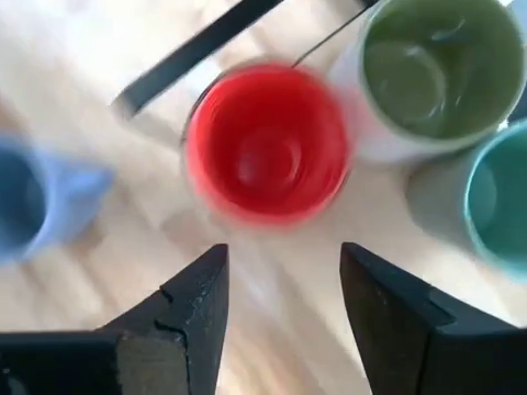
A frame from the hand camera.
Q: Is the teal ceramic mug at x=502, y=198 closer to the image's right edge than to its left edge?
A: yes
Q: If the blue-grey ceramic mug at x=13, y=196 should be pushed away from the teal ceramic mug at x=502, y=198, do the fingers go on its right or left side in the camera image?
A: right
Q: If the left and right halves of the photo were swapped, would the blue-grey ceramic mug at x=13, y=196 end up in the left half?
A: no
